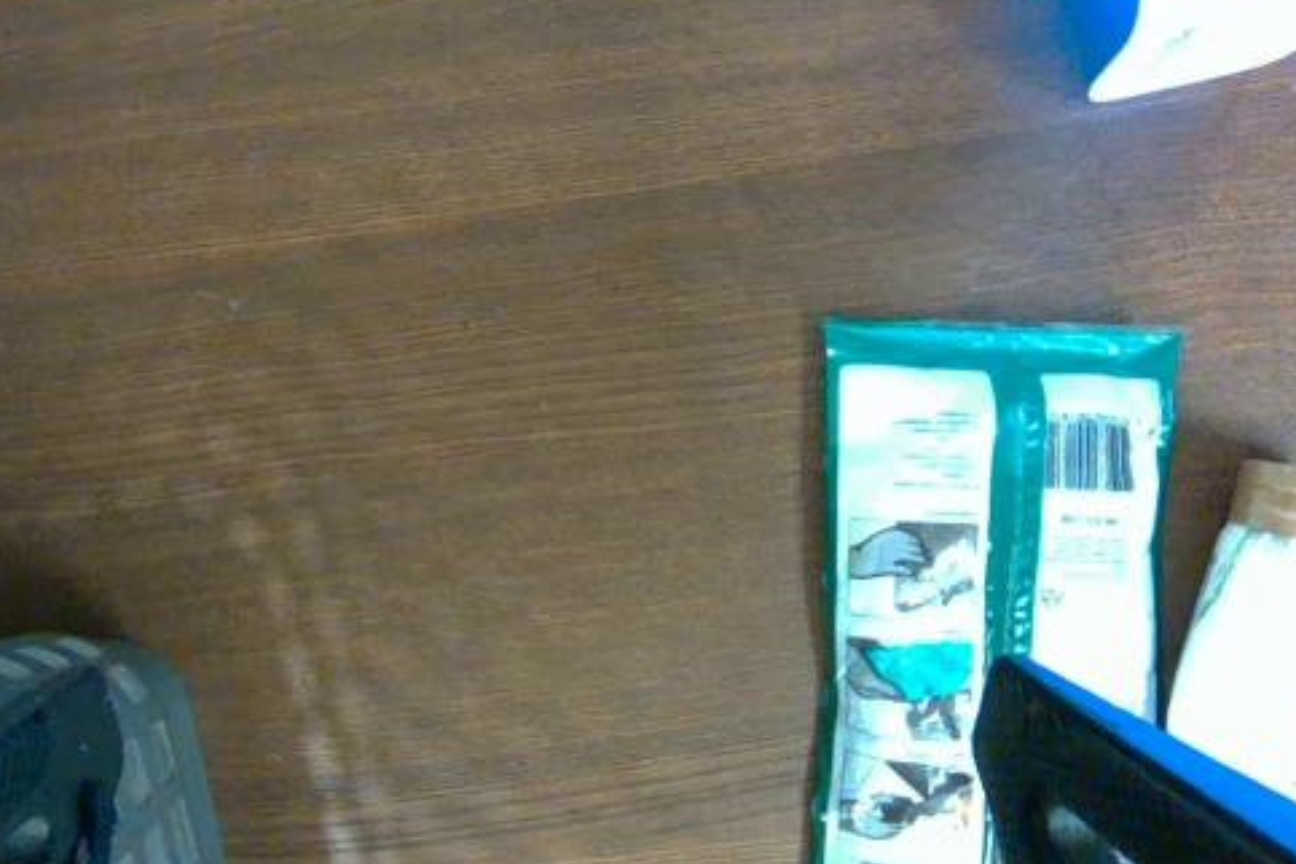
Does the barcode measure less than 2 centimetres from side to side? nope
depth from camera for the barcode roughly 34.5 centimetres
